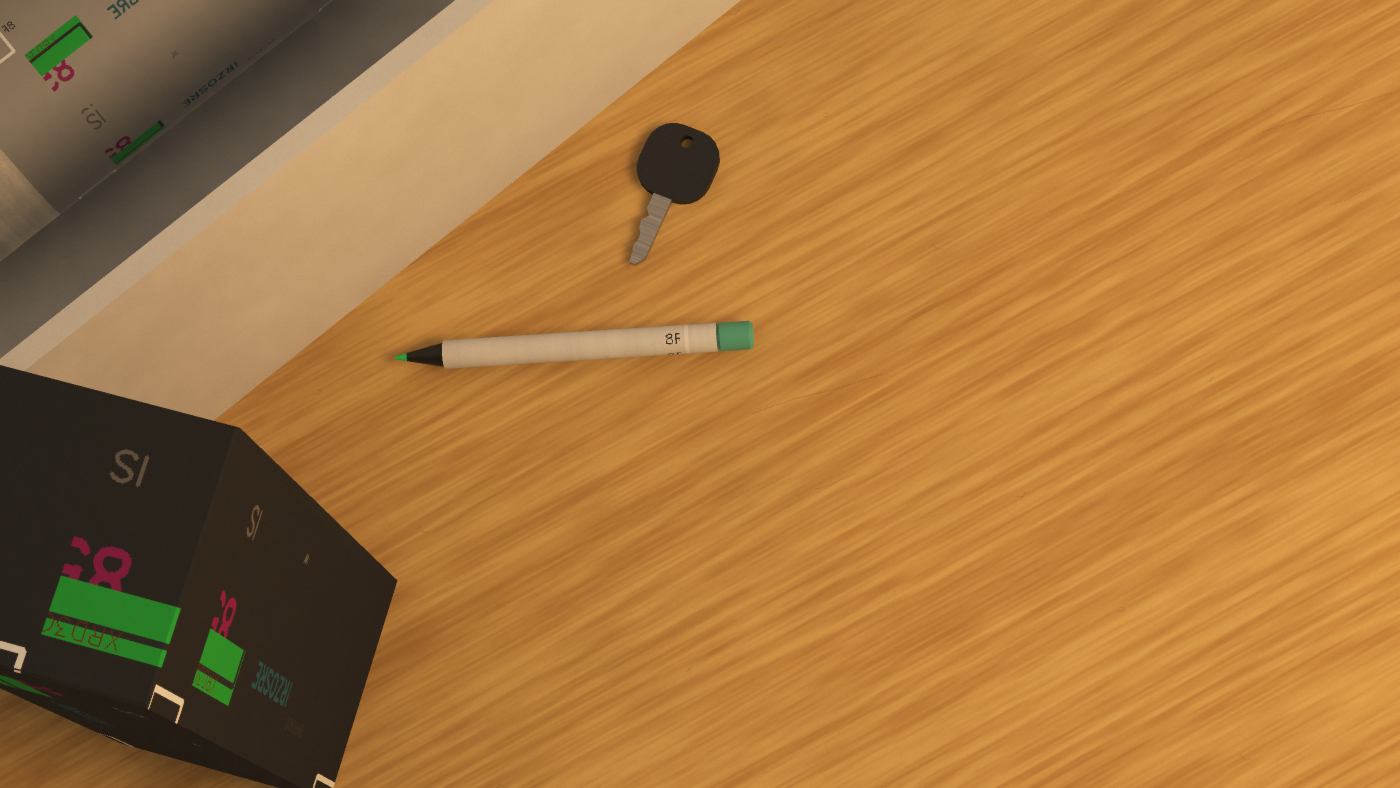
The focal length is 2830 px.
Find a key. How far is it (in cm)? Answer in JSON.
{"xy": [672, 176], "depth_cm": 87.1}
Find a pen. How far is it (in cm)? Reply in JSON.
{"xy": [586, 345], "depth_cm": 85.5}
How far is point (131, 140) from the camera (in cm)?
84.8
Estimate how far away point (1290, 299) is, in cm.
84.8
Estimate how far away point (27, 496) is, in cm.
66.4
